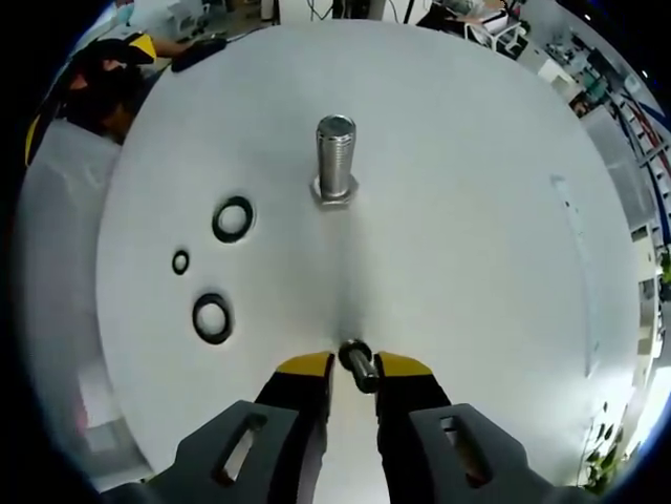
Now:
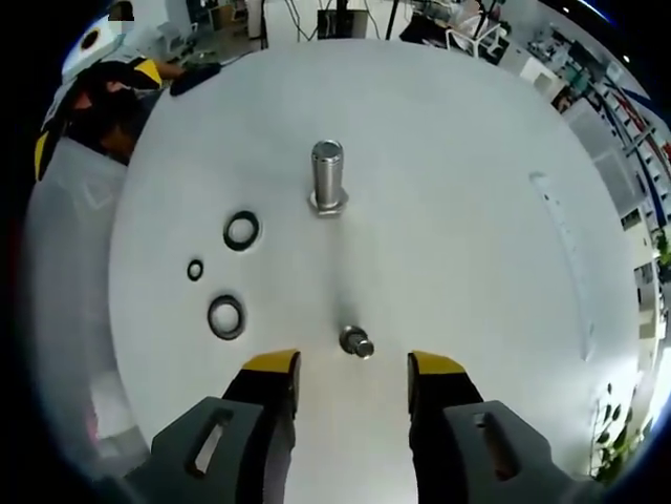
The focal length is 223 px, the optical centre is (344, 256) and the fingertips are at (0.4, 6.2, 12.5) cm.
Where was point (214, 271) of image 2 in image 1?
[201, 264]
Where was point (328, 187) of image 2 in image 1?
[335, 172]
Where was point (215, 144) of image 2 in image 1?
[213, 122]
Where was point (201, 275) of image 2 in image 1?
[186, 268]
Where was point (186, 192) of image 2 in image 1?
[177, 174]
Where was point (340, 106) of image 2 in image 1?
[351, 86]
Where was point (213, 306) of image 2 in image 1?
[198, 304]
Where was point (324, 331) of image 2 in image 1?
[321, 338]
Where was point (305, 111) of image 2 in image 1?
[313, 90]
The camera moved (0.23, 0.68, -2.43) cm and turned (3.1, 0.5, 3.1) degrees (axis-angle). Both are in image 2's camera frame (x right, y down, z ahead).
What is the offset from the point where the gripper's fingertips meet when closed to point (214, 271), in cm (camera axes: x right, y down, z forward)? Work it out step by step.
In image 1: (201, 264)
Lens distortion: too large to triangulate
Depth by eye ~ 16.0 cm
Right of the camera ~ -10.7 cm
Down from the camera ~ 1.2 cm
Offset = (right, down, depth) - fingertips = (-10.7, 1.2, 16.0) - (0.4, 6.2, 12.5) = (-11.1, -5.0, 3.5) cm
Between the fingers? no
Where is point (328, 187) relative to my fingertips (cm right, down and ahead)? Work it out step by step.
In image 1: (335, 172)
Lens distortion: small
With the camera's turn undone = (335, 172) rotated by (-3.1, -0.5, -3.1) degrees = (329, 186)
Shift in x = 329 - 328 = 1 px, too small to triangulate
Depth by eye ~ 14.6 cm
Right of the camera ~ -1.1 cm
Down from the camera ~ -4.7 cm
Offset = (right, down, depth) - fingertips = (-1.1, -4.7, 14.6) - (0.4, 6.2, 12.5) = (-1.5, -10.9, 2.1) cm
Between the fingers? no
